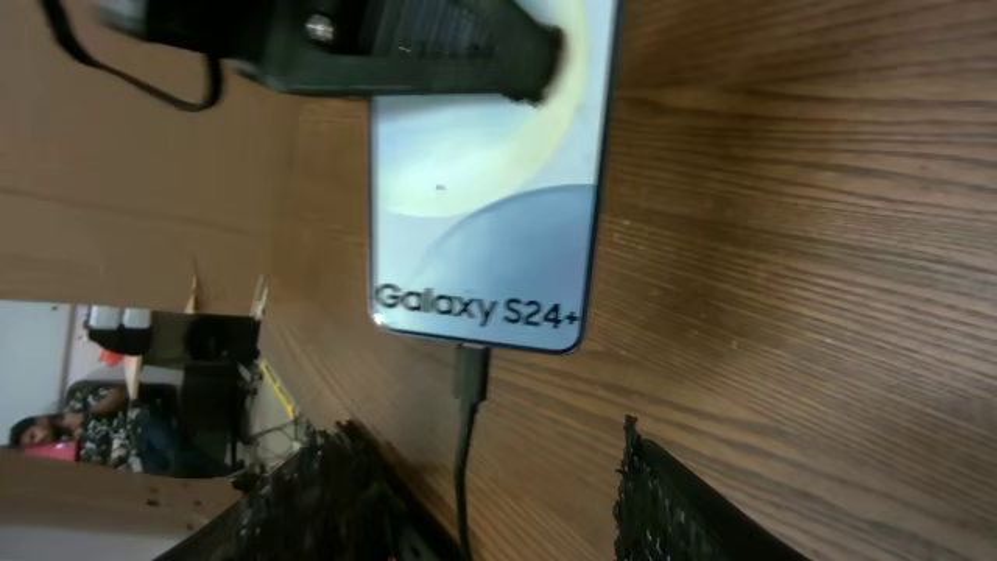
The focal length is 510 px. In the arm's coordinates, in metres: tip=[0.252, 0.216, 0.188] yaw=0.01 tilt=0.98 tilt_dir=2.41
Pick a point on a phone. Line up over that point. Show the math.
Phone: at (486, 173)
Going straight down, the gripper lands at: (823, 405)
Error right in the image ≈ -0.041 m
Error up in the image ≈ 0.077 m
Image right, in the arm's axes = (cos(yaw), sin(yaw)) = (cos(0.01), sin(0.01)) = (1.000, 0.010)
Image up, in the arm's axes = (-sin(yaw), cos(yaw)) = (-0.010, 1.000)
Move = error right · image right + error up · image up = -0.041 · (1.000, 0.010) + 0.077 · (-0.010, 1.000) = (-0.042, 0.077) m
New position = tip + move = (0.252, 0.216) + (-0.042, 0.077) = (0.210, 0.293) m
Distance to move = √((-0.042)² + 0.077²) = 0.088 m
Lined up before moving (within 0.02 m)? 0.088 ≥ 0.02, so no
